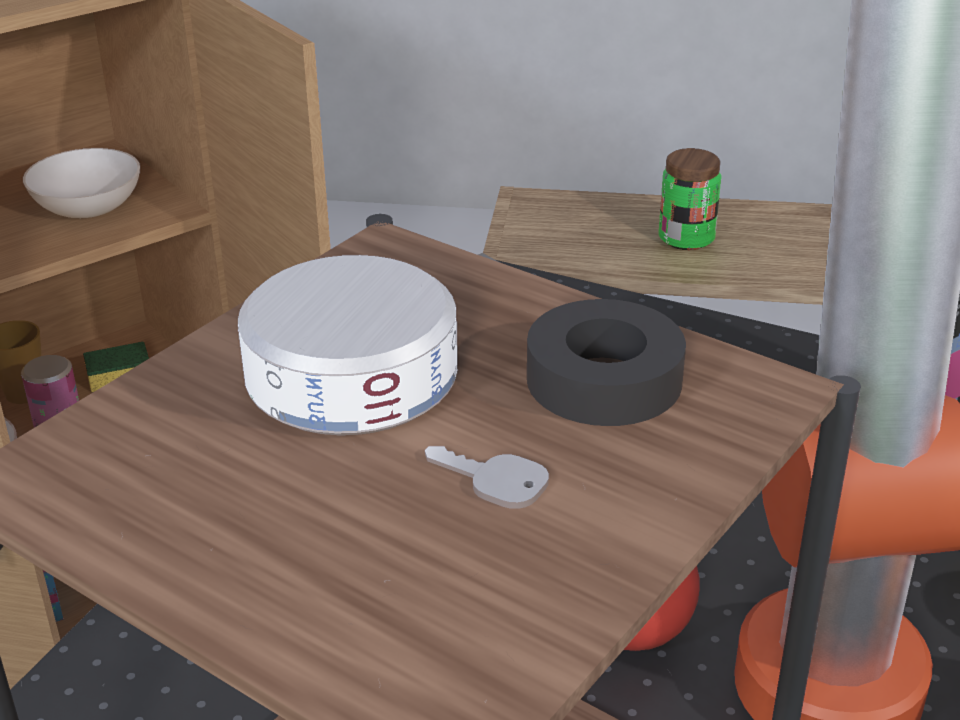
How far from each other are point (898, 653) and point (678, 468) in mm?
301

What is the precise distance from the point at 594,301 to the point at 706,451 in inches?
3.43

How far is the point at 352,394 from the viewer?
1.640 feet

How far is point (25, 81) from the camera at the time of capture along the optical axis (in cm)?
185.6

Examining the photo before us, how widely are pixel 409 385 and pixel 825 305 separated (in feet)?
0.733

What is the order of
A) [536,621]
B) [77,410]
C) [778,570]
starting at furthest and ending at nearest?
[778,570]
[77,410]
[536,621]

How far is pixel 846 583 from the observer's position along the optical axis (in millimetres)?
671

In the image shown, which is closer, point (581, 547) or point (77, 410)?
point (581, 547)

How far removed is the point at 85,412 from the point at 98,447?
2.5 cm

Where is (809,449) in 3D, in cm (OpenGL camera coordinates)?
(15.4, -4.2, -63.3)

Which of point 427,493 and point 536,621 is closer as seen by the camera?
point 536,621

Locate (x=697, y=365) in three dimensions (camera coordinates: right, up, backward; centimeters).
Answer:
(8.9, -0.2, -55.3)

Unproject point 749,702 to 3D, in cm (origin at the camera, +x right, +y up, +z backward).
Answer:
(14.6, -18.5, -73.2)

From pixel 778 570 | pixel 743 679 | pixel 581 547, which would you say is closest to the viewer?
pixel 581 547

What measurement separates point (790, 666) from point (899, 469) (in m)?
0.105

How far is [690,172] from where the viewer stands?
1.505 meters

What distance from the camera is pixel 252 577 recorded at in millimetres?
451

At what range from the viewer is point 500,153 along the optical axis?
308.4cm

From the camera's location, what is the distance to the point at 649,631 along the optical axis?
74.4 centimetres

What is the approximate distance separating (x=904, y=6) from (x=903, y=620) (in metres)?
0.358

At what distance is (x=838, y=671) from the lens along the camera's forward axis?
2.310 feet

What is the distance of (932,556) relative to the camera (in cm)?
84.3
